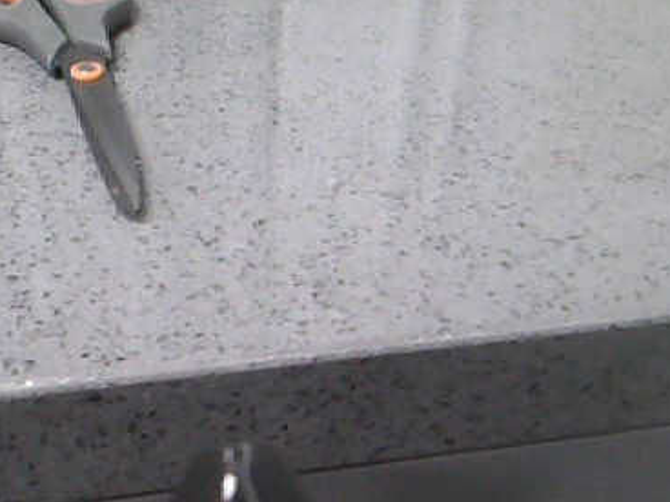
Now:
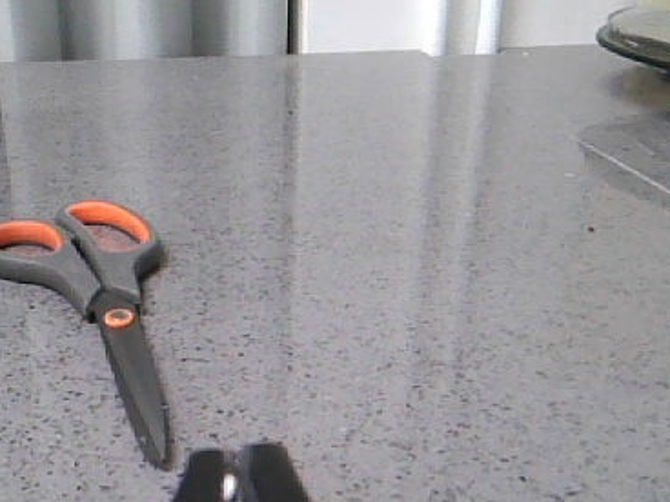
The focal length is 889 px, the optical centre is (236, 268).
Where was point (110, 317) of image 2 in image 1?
[76, 69]
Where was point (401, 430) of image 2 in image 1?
[393, 180]
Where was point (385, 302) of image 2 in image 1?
[379, 56]
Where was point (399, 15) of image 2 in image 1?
out of view
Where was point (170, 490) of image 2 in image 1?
[145, 240]
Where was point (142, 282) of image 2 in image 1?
[114, 38]
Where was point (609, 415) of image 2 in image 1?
[616, 162]
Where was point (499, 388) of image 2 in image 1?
[500, 138]
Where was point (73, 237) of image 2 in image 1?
out of view
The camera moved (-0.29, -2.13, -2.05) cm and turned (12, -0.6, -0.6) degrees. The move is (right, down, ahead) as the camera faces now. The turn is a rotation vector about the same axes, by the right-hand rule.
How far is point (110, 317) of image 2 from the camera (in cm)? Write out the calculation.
In image 1: (76, 69)
Lens distortion: small
Without the rotation = (76, 69) rotated by (-12, 0.6, 0.6) degrees = (90, 257)
Shift in y = 257 − 317 = -60 px
Pixels from centre = 257 − 268 = -11 px
Depth = (focal length × move down − pixels from centre × move ahead) ÷ shift = (889 × (-2.13) − (-11) × (-2.05)) ÷ (-60) = (-1893.57 − 22.55) ÷ (-60) = -1916.12 ÷ (-60) = 31.9 cm
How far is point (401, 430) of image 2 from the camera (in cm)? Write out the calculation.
In image 1: (393, 180)
Lens distortion: small
Without the rotation = (393, 180) rotated by (-12, 0.6, 0.6) degrees = (403, 369)
Shift in y = 369 − 430 = -61 px
Pixels from centre = 369 − 268 = 101 px
Depth = (focal length × move down − pixels from centre × move ahead) ÷ shift = (889 × (-2.13) − 101 × (-2.05)) ÷ (-61) = (-1893.57 − (-207.05)) ÷ (-61) = -1686.52 ÷ (-61) = 27.6 cm
